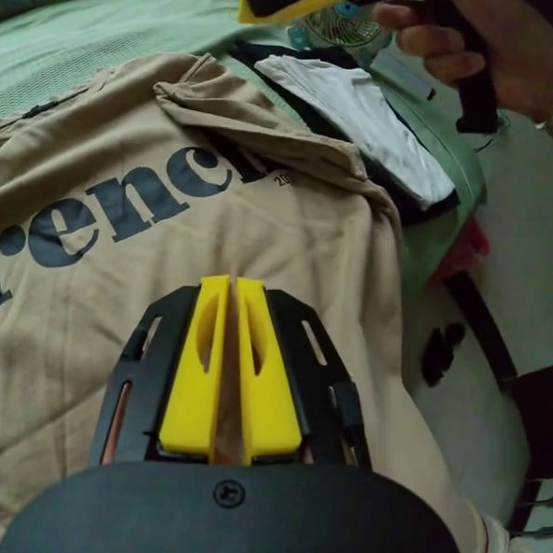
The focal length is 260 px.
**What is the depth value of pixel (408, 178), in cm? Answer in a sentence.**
The camera sees pixel (408, 178) at a depth of 32.6 cm.

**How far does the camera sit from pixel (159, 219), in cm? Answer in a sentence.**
The range from the camera to pixel (159, 219) is 21.4 cm.

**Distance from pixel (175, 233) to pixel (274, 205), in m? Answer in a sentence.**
Measured point to point, pixel (274, 205) and pixel (175, 233) are 0.102 m apart.

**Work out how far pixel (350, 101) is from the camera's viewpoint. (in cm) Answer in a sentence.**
The z-distance from the camera to pixel (350, 101) is 40.4 cm.

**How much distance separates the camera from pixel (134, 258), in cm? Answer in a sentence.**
Pixel (134, 258) sits 18.9 cm from the camera.

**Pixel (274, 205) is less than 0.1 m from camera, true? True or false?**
false

